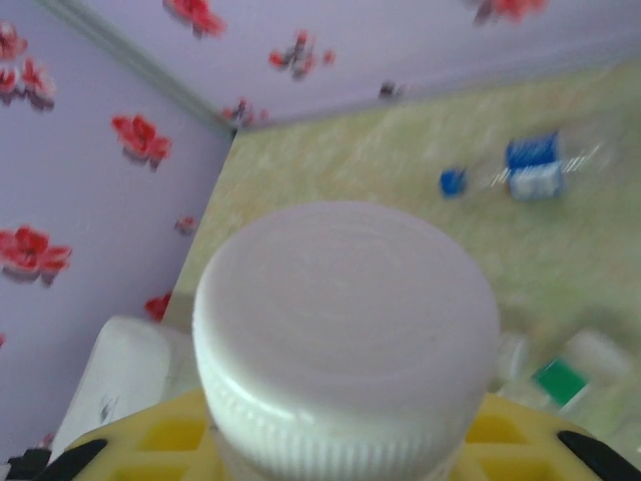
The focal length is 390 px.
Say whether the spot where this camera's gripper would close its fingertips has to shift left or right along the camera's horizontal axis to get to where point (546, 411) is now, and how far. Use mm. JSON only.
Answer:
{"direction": "right", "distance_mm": 183}

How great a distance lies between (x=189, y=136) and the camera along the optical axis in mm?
806

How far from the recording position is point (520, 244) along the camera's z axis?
38.3 centimetres

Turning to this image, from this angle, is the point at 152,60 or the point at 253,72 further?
the point at 152,60

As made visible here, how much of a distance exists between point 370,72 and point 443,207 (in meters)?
0.252

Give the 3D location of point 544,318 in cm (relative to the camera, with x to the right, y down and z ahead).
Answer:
(19.8, 6.9, 34.6)

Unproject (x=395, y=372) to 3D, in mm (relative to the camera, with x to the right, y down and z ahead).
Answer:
(9, 17, 50)

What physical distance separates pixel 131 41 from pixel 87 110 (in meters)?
0.144

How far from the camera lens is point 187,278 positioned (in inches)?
28.10

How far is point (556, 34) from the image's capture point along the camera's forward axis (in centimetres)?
42.4

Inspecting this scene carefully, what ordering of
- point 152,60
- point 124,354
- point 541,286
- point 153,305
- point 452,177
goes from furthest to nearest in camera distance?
point 153,305
point 152,60
point 124,354
point 452,177
point 541,286

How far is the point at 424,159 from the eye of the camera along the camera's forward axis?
49.3 centimetres

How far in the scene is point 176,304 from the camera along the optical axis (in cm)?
70.1

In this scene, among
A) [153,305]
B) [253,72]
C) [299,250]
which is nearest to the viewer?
[299,250]

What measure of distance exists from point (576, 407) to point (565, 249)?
0.136m

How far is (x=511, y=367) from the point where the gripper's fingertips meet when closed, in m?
0.270

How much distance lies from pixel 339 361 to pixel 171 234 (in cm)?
80.7

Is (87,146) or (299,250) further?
(87,146)

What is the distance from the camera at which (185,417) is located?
7.1 cm

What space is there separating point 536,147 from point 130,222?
67.8cm

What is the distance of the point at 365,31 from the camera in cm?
50.5

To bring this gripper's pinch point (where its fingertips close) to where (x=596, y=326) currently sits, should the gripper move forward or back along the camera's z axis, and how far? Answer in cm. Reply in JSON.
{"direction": "forward", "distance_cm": 22.8}

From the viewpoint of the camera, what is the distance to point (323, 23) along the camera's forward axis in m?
0.515

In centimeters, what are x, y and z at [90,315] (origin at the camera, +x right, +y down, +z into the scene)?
(-41.6, 13.2, 69.1)

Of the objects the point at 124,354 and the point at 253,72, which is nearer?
the point at 124,354

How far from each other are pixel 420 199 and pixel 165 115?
0.554 m

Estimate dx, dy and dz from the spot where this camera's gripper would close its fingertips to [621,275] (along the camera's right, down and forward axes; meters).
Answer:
(0.249, -0.008, 0.231)
